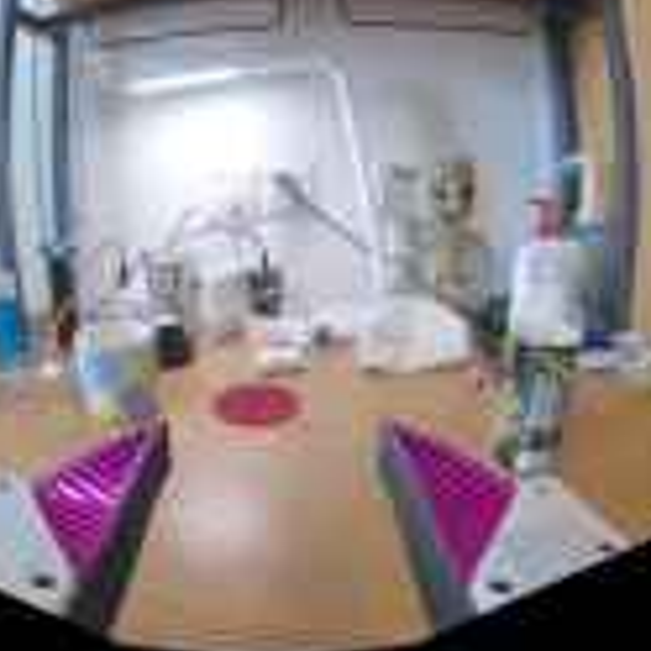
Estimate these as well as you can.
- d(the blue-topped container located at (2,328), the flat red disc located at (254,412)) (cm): 33.1
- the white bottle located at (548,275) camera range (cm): 28.7
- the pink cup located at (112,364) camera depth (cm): 39.5
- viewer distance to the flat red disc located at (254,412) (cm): 45.5
